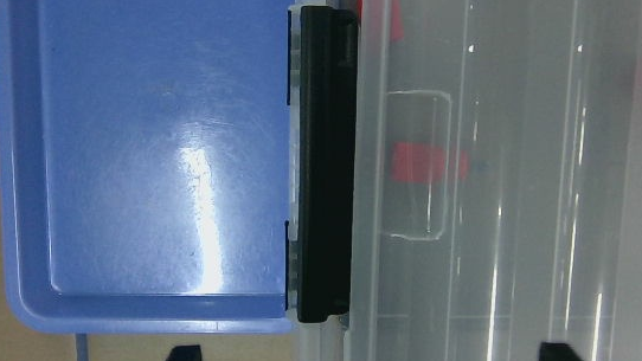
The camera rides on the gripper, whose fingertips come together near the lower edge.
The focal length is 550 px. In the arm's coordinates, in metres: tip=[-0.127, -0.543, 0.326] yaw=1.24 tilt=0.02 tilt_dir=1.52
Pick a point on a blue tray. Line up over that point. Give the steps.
Blue tray: pixel (140, 38)
Spot straight below the gripper: (346, 225)
Offset right in the picture: about -0.166 m
Offset up in the picture: about 0.125 m
Picture right, in the arm's axes = (cos(yaw), sin(yaw)) = (cos(1.24), sin(1.24)) = (0.325, 0.946)
Picture up, in the arm's axes = (-sin(yaw), cos(yaw)) = (-0.946, 0.325)
Move = offset right * picture right + offset up * picture up = -0.166 * (0.325, 0.946) + 0.125 * (-0.946, 0.325) = (-0.172, -0.116) m
Goal = tip + move = (-0.127, -0.543) + (-0.172, -0.116) = (-0.299, -0.659) m
Distance to move = sqrt((-0.172)^2 + (-0.116)^2) = 0.207 m
Already lined up (within 0.02 m)? 0.207 >= 0.02, so no
